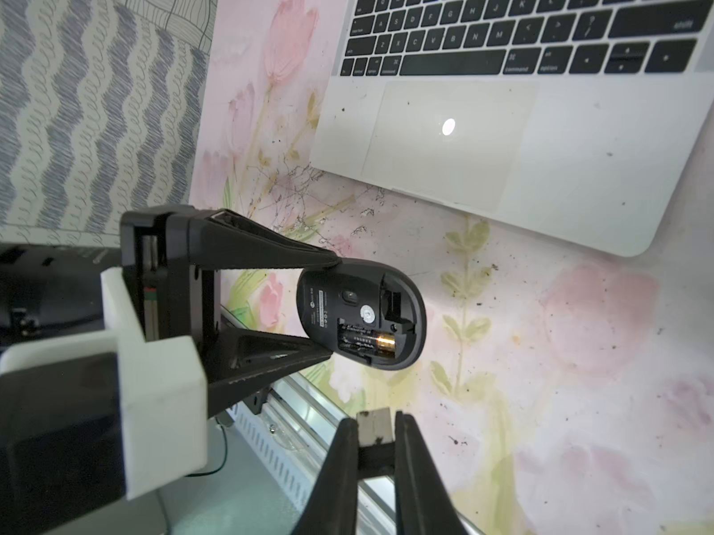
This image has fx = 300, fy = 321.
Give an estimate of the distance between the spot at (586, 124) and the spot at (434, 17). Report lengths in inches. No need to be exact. about 6 inches
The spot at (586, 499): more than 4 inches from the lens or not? yep
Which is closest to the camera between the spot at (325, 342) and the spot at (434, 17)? the spot at (325, 342)
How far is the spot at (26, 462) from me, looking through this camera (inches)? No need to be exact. about 3 inches
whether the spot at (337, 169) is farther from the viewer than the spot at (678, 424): yep
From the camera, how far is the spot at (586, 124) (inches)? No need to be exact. about 7 inches
